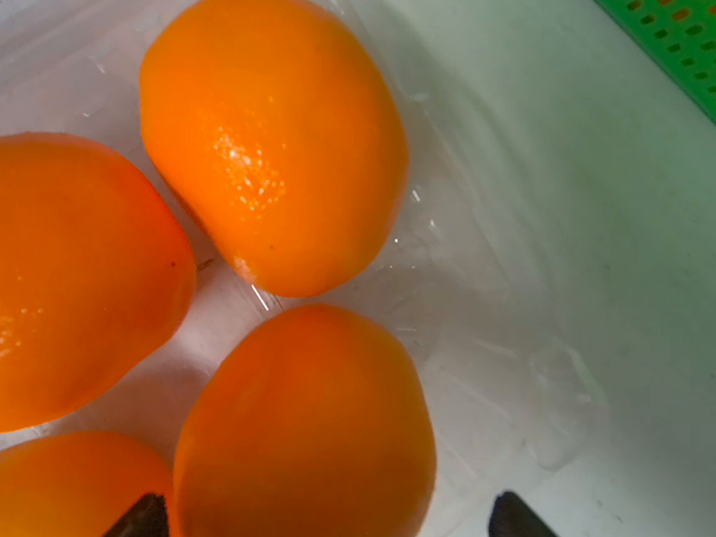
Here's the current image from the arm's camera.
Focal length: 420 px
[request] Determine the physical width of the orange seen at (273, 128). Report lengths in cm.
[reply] 5.5 cm
